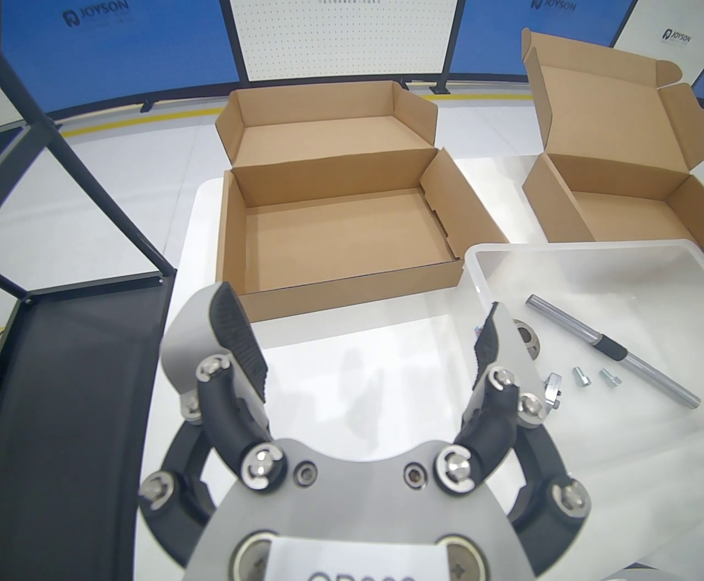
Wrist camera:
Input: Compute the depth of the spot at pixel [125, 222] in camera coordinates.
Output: 16.1 inches
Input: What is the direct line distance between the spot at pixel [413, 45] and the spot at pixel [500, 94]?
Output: 36.1 inches
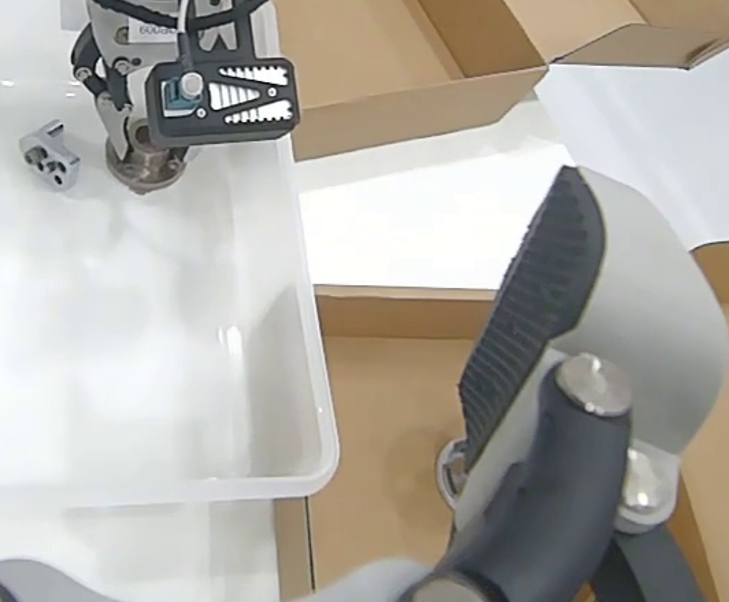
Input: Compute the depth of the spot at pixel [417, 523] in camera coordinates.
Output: 15.7 inches
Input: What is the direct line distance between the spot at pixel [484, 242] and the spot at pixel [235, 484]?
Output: 10.4 inches
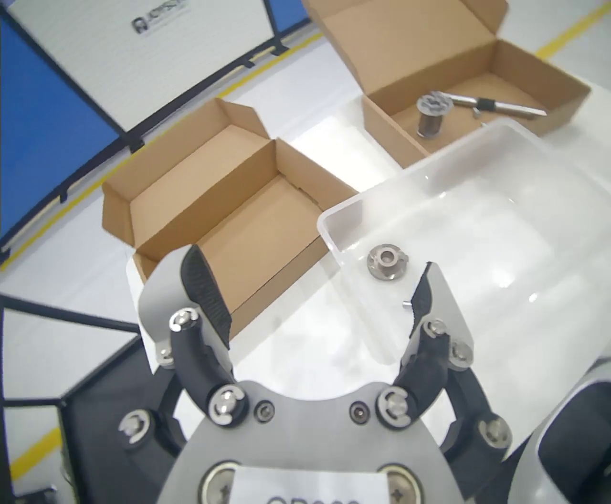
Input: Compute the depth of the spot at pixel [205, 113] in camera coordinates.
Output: 19.7 inches
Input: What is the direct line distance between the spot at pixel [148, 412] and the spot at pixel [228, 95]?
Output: 87.1 inches
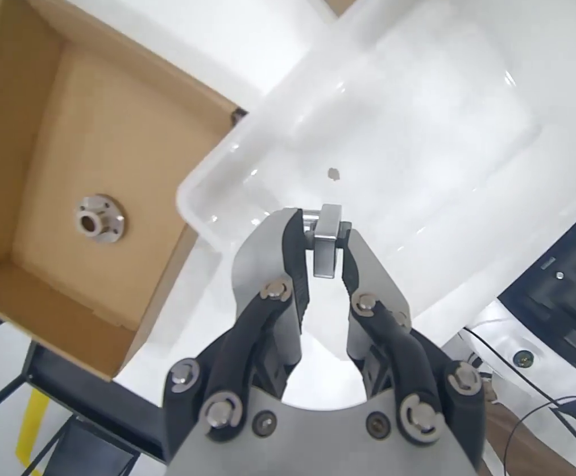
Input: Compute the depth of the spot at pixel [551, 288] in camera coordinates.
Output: 22.7 inches
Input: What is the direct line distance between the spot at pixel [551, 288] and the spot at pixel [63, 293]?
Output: 36.8 inches
